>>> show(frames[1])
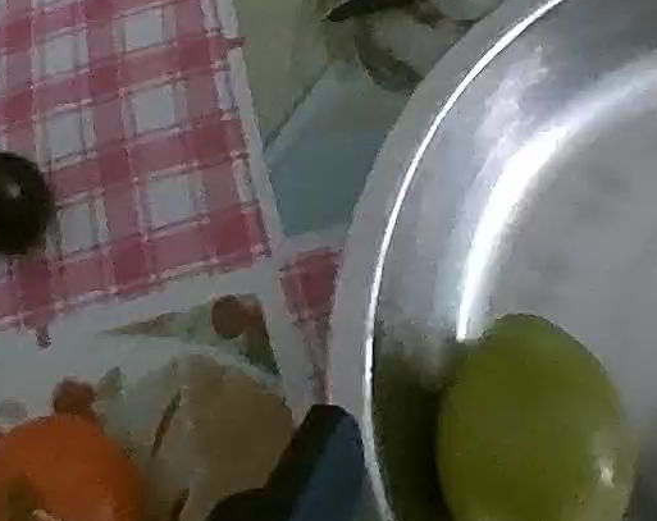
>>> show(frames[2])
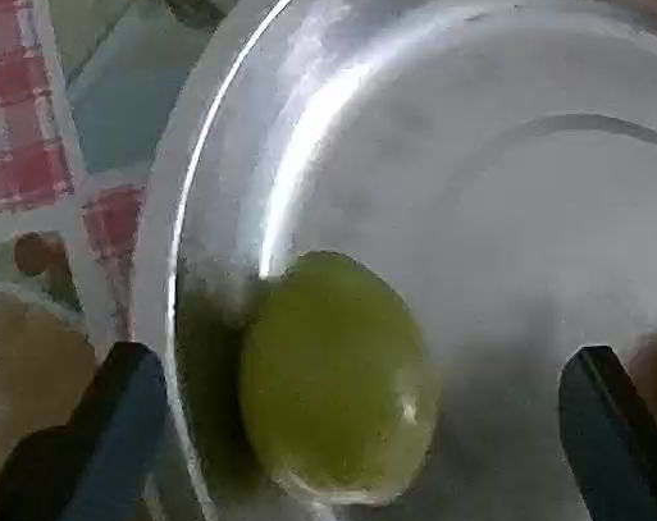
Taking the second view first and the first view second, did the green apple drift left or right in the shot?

right

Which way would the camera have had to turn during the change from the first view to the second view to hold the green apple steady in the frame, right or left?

left

